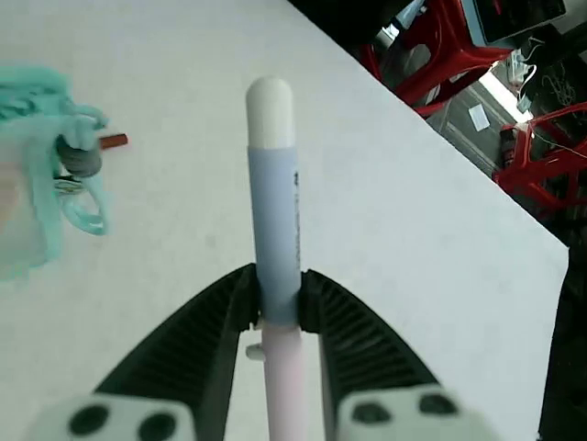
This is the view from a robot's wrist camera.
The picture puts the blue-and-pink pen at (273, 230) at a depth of 0.12 m.
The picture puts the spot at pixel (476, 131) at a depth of 1.77 m.
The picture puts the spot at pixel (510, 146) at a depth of 1.86 m.
